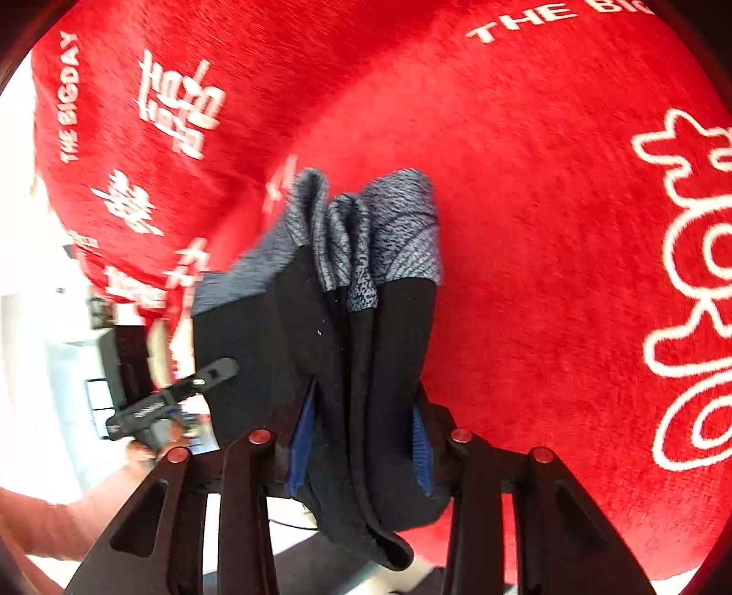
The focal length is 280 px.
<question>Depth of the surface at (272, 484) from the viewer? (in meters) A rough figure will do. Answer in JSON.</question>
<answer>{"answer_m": 0.06}</answer>
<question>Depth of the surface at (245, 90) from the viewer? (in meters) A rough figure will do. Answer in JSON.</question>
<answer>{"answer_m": 0.22}</answer>
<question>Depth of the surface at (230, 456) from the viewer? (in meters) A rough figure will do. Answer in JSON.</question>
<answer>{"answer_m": 0.07}</answer>
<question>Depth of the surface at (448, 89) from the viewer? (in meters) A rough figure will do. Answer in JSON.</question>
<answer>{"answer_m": 0.15}</answer>
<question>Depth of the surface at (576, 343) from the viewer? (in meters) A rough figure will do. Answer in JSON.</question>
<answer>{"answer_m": 0.10}</answer>
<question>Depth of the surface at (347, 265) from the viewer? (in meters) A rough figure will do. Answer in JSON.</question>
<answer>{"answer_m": 0.11}</answer>
